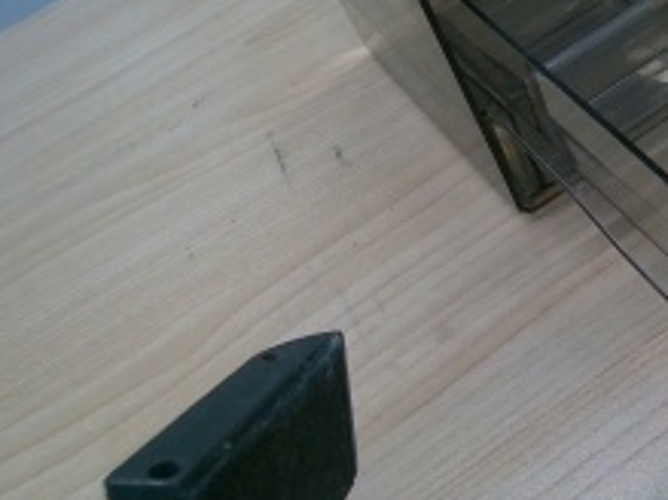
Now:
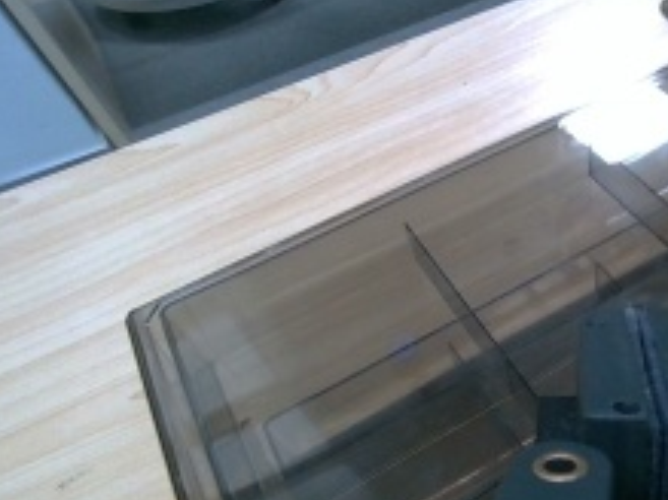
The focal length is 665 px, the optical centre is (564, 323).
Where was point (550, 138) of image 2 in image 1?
out of view
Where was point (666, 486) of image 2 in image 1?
moved
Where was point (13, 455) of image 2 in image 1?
[156, 97]
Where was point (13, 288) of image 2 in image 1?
[142, 10]
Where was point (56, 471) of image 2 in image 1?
[190, 97]
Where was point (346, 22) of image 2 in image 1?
out of view
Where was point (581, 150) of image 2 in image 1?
out of view
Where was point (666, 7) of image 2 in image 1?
out of view
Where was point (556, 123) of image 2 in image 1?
out of view
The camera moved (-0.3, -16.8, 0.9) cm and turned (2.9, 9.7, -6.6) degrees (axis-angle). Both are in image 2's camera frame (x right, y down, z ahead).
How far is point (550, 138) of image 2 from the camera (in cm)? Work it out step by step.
In image 1: out of view, so can't triangulate
Estimated depth ≈ 21.7 cm
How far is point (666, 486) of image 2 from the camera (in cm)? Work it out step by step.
In image 1: it moved, so can't triangulate
Estimated depth ≈ 8.2 cm
